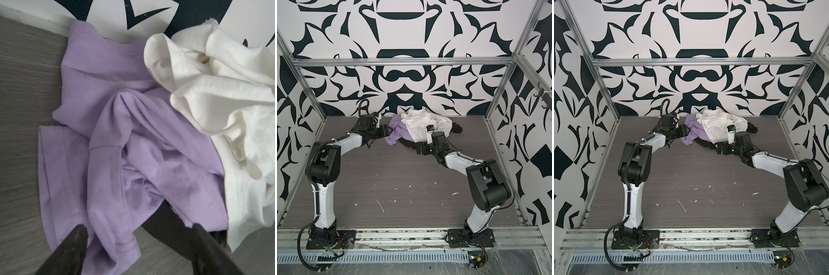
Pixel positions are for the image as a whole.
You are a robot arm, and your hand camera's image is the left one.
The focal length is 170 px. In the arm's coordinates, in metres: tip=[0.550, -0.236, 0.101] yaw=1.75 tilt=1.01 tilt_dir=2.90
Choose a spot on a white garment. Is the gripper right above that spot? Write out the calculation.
White garment: pixel (240, 99)
Going straight down, the gripper lands at: (98, 231)
Error right in the image: about 0.110 m
Error up in the image: about 0.111 m
Image right, in the arm's axes = (cos(yaw), sin(yaw)) = (cos(1.75), sin(1.75)) = (-0.178, 0.984)
Image up, in the arm's axes = (-sin(yaw), cos(yaw)) = (-0.984, -0.178)
Move = error right * image right + error up * image up = 0.110 * (-0.178, 0.984) + 0.111 * (-0.984, -0.178) = (-0.129, 0.088) m
Target = tip + move = (0.550, -0.236) + (-0.129, 0.088) = (0.421, -0.148) m
Distance to move = sqrt((-0.129)^2 + 0.088^2) = 0.156 m
Lined up (within 0.02 m)? 0.156 >= 0.02, so no
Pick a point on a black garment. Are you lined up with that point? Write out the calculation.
Black garment: pixel (168, 223)
Going straight down, the gripper lands at: (98, 231)
Error right in the image: about 0.078 m
Error up in the image: about 0.004 m
Image right, in the arm's axes = (cos(yaw), sin(yaw)) = (cos(1.75), sin(1.75)) = (-0.178, 0.984)
Image up, in the arm's axes = (-sin(yaw), cos(yaw)) = (-0.984, -0.178)
Move = error right * image right + error up * image up = 0.078 * (-0.178, 0.984) + 0.004 * (-0.984, -0.178) = (-0.018, 0.076) m
Target = tip + move = (0.550, -0.236) + (-0.018, 0.076) = (0.532, -0.160) m
Distance to move = sqrt((-0.018)^2 + 0.076^2) = 0.078 m
Lined up (within 0.02 m)? 0.078 >= 0.02, so no
